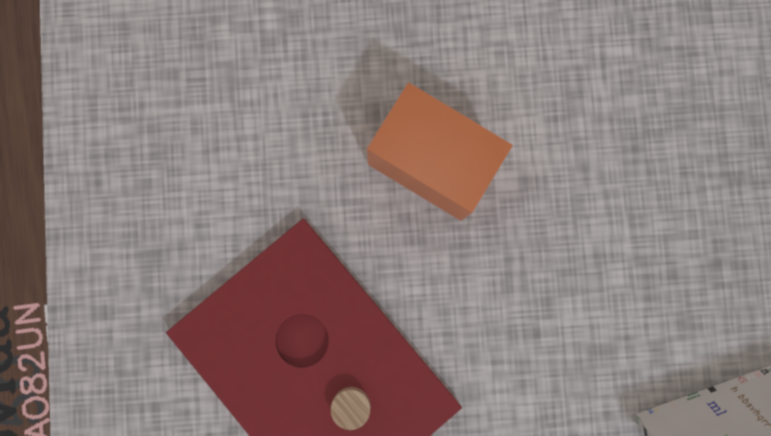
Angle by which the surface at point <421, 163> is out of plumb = 90°
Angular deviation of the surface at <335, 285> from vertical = 90°
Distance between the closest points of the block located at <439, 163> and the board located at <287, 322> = 39 mm
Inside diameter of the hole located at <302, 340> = 24 mm
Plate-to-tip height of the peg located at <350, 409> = 9 mm
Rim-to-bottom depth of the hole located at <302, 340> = 5 mm
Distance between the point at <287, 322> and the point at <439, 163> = 100 mm
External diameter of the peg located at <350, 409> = 17 mm
